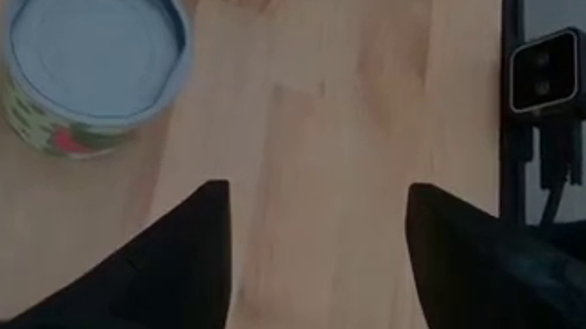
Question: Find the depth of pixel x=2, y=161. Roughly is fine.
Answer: Around 23 cm.

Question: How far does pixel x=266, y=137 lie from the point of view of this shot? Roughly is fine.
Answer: Around 28 cm.

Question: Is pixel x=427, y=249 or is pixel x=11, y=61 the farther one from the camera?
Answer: Pixel x=11, y=61.

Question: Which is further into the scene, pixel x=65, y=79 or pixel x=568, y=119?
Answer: Pixel x=568, y=119.

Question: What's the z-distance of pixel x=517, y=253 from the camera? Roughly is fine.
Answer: Around 8 cm.

